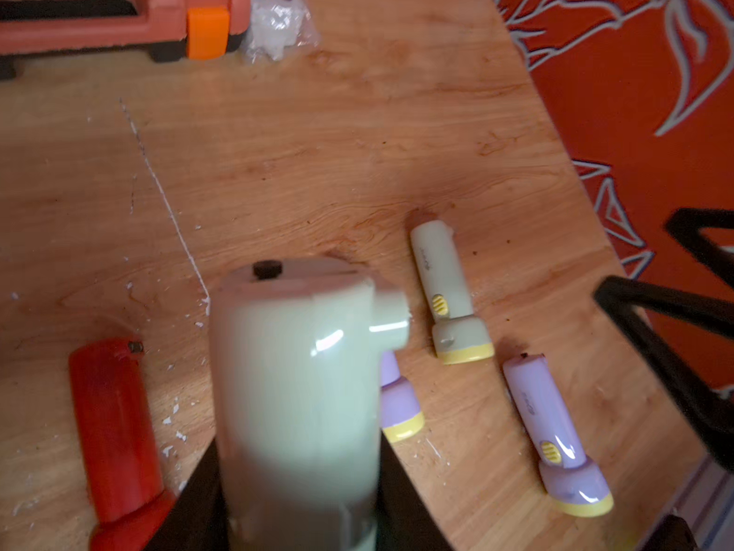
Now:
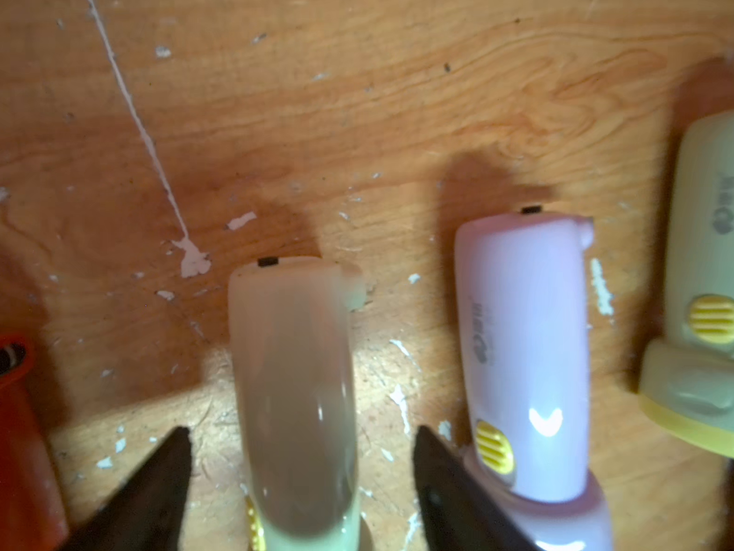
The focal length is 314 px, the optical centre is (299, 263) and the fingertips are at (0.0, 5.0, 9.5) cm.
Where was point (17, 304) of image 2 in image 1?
[131, 334]
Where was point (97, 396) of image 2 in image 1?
[165, 380]
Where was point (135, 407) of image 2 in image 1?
[184, 384]
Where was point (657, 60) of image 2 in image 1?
[392, 211]
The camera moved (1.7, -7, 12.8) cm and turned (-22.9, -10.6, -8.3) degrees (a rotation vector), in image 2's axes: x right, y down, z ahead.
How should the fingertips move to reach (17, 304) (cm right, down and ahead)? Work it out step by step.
Same point in image 1: (131, 334)
Lens distortion: small
With the camera's turn undone = (131, 334) rotated by (22.9, 10.6, 8.3) degrees = (201, 187)
Parallax in x = 201 - 17 = 184 px
Pixels from centre = 201 - 299 = -98 px
Depth = (focal length · move right - pixels from centre · move ahead) / parallax = (314 · 1.7 - (-98) · 12.8) / 184 = (533.8 - (-1254.4)) / 184 = 1788.2 / 184 = 9.7 cm
Right of the camera = (x - centre x) · depth / focal length = (17 - 299) · 9.7 / 314 = -8.7 cm
Down from the camera = (y - centre y) · depth / focal length = (304 - 263) · 9.7 / 314 = 1.3 cm
From the fingertips = (right, down, depth) - fingertips = (-8.7, 1.3, 9.7) - (0.0, 5.0, 9.5) = (-8.7, -3.7, 0.2) cm
Is that point where the fingertips would close? no
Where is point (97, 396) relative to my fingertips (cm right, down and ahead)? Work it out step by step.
Same point in image 1: (165, 380)
Lens distortion: small
With the camera's turn undone = (165, 380) rotated by (22.9, 10.6, 8.3) degrees = (230, 233)
Parallax in y = 233 - 396 = -163 px
Pixels from centre = 233 - 263 = -30 px
Depth = (focal length · move down - pixels from centre · move ahead) / parallax = (314 · (-7) - (-30) · 12.8) / (-163) = (-2198 - (-384)) / (-163) = -1814 / (-163) = 11.1 cm
Right of the camera ≈ -7.1 cm
Down from the camera ≈ 4.4 cm
From the fingertips = (right, down, depth) - fingertips = (-7.1, 4.4, 11.1) - (0.0, 5.0, 9.5) = (-7.1, -0.6, 1.6) cm
Is that point where the fingertips would close? no
